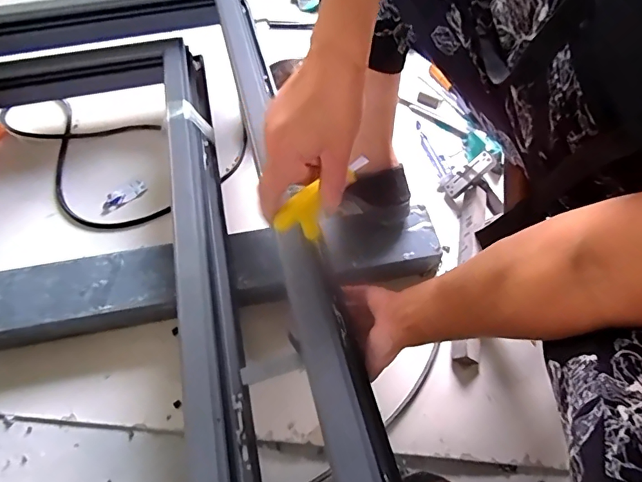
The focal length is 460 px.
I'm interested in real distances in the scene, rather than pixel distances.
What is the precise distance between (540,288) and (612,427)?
0.342 feet

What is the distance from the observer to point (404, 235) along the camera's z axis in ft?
2.340

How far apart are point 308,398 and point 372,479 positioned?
0.219m

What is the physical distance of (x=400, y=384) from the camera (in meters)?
0.634

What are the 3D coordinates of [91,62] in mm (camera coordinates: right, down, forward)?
(-436, -340, 911)

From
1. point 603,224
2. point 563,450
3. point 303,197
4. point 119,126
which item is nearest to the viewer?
point 603,224

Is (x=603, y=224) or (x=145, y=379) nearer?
(x=603, y=224)

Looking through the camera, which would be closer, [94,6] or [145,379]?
[145,379]

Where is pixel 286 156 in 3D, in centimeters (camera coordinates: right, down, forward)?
(-2.6, -6.5, 35.6)

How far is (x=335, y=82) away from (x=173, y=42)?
2.276 ft

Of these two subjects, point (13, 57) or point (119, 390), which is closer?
point (119, 390)

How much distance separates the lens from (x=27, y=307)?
26.95 inches

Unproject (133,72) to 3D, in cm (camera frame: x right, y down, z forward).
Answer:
(-36.4, -33.0, 92.8)

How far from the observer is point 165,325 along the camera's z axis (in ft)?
2.322

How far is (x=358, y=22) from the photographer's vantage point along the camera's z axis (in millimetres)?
327

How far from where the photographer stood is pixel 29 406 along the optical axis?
0.663 meters

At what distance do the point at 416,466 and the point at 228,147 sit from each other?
695 mm

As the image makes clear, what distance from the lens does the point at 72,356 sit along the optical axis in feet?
2.306

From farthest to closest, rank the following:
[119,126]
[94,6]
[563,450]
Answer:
[119,126] > [94,6] > [563,450]

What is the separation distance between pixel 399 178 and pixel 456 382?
30.6 cm

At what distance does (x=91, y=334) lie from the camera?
0.712m

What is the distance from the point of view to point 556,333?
11.88 inches

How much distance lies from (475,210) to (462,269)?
1.329 feet
